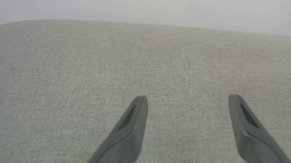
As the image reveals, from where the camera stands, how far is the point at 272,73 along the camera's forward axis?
242 mm

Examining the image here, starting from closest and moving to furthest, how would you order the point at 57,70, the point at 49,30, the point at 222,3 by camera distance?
the point at 57,70, the point at 49,30, the point at 222,3

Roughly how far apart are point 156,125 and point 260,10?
1.670 feet

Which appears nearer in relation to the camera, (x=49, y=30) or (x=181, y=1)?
(x=49, y=30)

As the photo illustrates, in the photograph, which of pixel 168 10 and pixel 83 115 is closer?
pixel 83 115

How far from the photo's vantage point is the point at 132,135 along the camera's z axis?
3.42 inches

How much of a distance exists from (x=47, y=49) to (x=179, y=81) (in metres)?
0.188

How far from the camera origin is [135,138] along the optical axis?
0.089 m

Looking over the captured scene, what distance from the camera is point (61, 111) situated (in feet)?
0.709

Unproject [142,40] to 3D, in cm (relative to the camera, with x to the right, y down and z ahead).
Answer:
(-0.5, -6.5, 31.8)

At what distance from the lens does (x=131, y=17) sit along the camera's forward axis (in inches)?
22.03

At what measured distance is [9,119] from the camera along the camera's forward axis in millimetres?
215

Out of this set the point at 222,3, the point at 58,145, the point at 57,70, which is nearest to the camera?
the point at 58,145

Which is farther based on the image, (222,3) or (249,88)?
(222,3)

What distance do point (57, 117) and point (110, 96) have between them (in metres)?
0.050

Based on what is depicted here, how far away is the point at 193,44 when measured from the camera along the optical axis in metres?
0.307

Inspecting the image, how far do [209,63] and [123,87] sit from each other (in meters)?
0.115

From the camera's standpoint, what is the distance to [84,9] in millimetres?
557

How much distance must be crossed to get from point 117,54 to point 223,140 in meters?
0.178

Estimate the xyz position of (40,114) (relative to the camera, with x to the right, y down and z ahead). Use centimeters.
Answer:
(-9.7, 3.1, 21.6)

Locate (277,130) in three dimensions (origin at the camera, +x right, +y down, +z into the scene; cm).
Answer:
(12.7, 4.9, 18.0)

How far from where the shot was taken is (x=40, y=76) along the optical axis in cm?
25.9

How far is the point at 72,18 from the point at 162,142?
497 millimetres
